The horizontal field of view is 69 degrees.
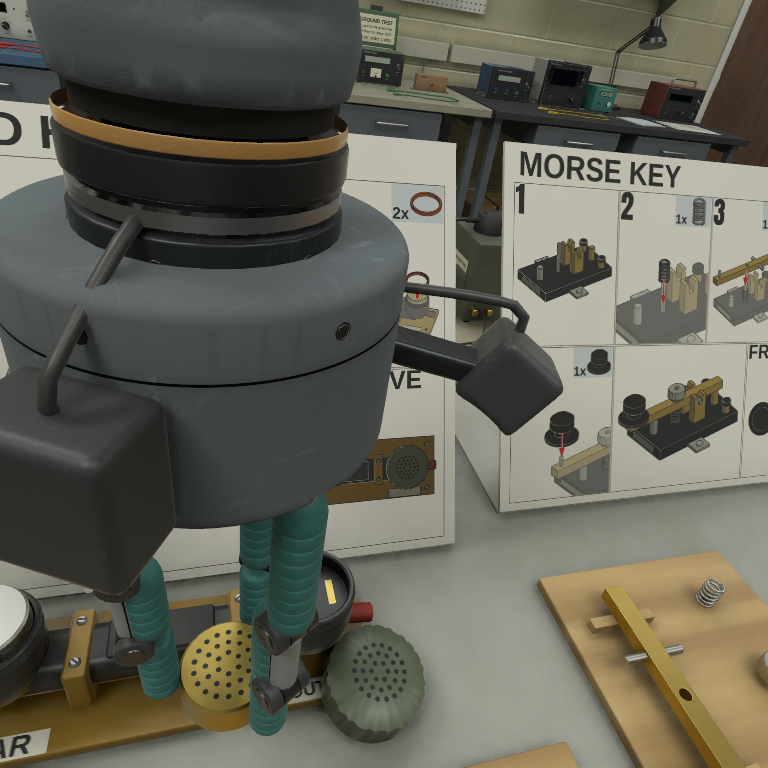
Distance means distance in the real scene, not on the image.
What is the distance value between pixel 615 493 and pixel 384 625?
25.2 cm

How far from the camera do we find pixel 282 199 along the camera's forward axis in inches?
4.44

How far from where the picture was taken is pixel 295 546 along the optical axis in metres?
0.156

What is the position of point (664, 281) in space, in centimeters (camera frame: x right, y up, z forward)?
(24.9, 9.1, 49.7)

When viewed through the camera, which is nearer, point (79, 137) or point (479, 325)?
point (79, 137)

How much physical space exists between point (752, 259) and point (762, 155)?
4265 mm

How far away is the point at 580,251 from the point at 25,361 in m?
0.440

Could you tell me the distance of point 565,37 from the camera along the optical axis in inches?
120.47

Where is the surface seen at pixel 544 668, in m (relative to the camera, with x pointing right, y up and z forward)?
(0.105, -0.187, 0.368)

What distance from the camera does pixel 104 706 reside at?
0.306m

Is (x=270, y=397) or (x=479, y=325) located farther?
(x=479, y=325)

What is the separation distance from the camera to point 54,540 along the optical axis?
0.337ft

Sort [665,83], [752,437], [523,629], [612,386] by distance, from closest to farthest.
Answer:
[523,629] < [612,386] < [752,437] < [665,83]

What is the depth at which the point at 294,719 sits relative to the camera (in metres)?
0.321

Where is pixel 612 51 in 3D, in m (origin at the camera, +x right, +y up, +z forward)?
(1.293, 1.881, 3.169)

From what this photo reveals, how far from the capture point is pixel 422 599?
1.305 feet

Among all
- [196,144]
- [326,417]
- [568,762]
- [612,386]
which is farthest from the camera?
[612,386]

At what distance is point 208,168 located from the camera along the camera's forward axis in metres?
0.103

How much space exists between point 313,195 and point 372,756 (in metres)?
0.313

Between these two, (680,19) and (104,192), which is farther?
(680,19)

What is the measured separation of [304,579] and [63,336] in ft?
0.332

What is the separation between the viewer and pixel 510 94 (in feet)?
9.238

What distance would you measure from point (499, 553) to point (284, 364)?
373mm
